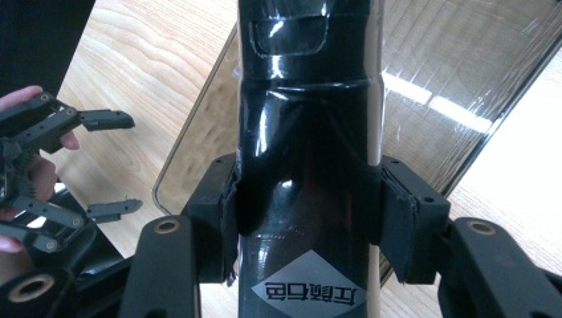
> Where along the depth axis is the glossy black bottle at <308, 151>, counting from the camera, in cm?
7.5 cm
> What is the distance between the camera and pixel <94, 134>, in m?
0.351 m
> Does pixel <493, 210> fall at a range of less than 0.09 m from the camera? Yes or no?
No
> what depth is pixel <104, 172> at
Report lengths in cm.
34.4 cm
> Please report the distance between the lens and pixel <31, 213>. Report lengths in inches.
8.7 in
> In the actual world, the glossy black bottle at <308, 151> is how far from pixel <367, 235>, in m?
0.031 m
